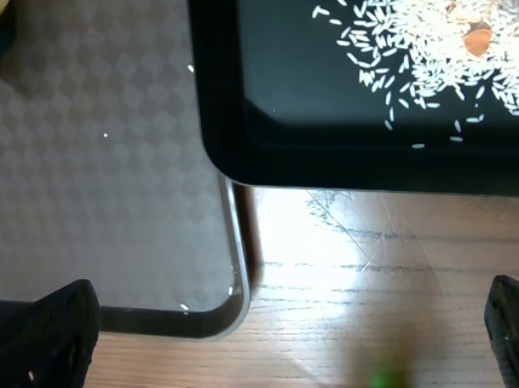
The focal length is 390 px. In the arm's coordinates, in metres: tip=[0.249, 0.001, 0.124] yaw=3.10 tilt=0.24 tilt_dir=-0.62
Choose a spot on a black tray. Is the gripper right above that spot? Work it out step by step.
Black tray: pixel (294, 133)
Going straight down, the gripper lands at: (330, 172)
Gap right in the image: about -0.024 m
Gap up in the image: about 0.014 m
Image right, in the arm's axes = (cos(yaw), sin(yaw)) = (cos(3.10), sin(3.10)) = (-0.999, 0.042)
Image up, in the arm's axes = (-sin(yaw), cos(yaw)) = (-0.042, -0.999)
Move = gap right * image right + gap up * image up = -0.024 * (-0.999, 0.042) + 0.014 * (-0.042, -0.999) = (0.023, -0.015) m
Target = tip + move = (0.249, 0.001) + (0.023, -0.015) = (0.272, -0.014) m
Distance to move = sqrt(0.023^2 + (-0.015)^2) = 0.027 m
Lined up (within 0.02 m)? 0.027 >= 0.02, so no
